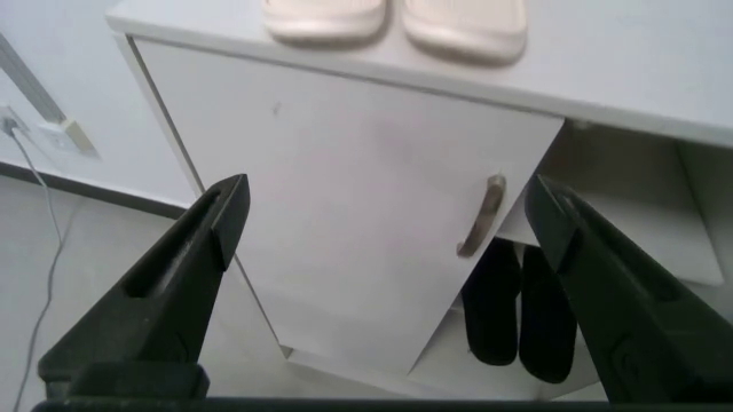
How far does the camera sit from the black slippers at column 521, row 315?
0.615 m
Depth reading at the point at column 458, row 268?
0.370 m
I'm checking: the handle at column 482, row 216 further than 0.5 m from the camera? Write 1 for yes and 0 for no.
0
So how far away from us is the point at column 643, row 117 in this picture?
0.213 m
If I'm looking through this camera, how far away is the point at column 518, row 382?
0.780 m
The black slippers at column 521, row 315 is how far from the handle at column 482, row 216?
0.405 m
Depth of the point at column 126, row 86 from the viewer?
0.724 m
